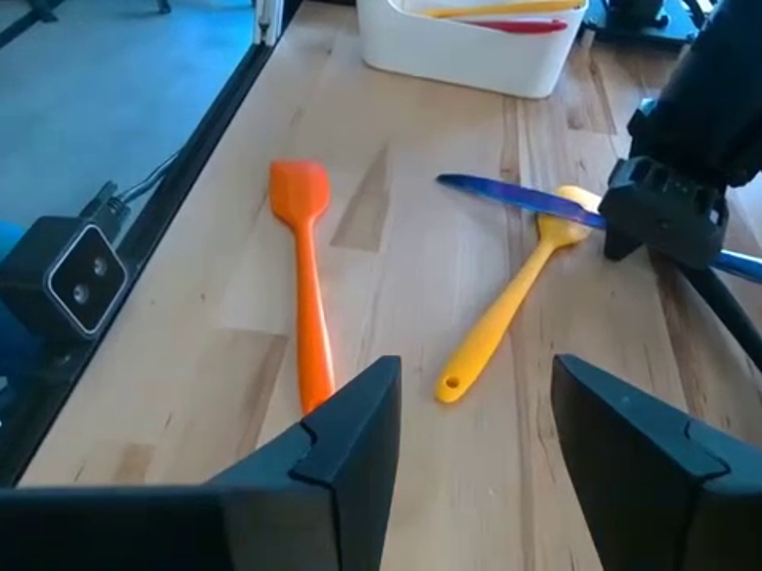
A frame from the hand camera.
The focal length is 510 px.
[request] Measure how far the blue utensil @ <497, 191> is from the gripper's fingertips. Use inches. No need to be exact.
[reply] 11 inches.
